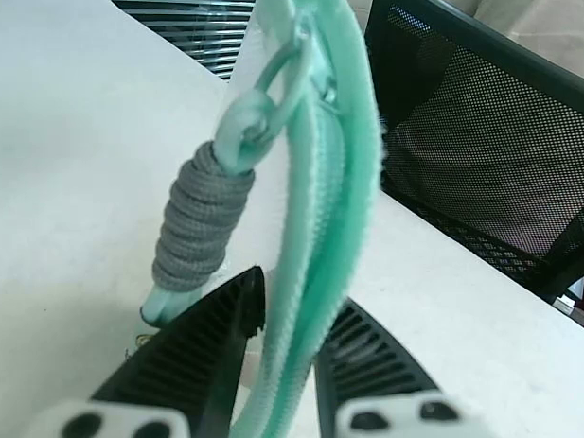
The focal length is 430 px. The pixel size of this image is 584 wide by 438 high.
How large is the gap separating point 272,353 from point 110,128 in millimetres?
279

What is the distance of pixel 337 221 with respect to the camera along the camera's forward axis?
0.343 feet

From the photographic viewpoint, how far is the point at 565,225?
0.626m

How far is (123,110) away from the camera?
352 mm

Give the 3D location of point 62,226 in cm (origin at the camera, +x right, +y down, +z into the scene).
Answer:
(-13.8, 0.5, 26.2)

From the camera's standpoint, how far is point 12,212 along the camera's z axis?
0.257 meters

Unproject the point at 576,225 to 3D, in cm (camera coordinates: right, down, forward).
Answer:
(41.5, 1.0, 61.6)

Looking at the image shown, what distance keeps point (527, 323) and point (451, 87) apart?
1.283 feet

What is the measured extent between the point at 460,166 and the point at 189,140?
0.473m

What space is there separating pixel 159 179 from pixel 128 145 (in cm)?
4.1

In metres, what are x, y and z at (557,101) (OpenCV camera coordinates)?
(0.340, -0.151, 0.544)

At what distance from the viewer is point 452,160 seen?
67.3cm

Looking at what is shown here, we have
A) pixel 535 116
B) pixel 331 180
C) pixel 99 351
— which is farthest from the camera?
pixel 535 116

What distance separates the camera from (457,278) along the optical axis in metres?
0.348

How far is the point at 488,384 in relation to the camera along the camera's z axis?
0.949 feet

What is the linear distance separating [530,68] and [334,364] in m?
0.579

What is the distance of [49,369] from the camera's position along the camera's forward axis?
20.9 cm

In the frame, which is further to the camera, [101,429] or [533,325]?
[533,325]

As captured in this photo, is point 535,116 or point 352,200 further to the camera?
point 535,116

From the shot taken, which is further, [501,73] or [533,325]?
[501,73]

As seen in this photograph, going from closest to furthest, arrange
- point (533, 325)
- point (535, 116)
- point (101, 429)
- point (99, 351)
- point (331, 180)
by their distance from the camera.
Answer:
point (101, 429), point (331, 180), point (99, 351), point (533, 325), point (535, 116)

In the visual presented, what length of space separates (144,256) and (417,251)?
0.707 ft

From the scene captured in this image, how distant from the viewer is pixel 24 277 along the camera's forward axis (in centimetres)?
23.3
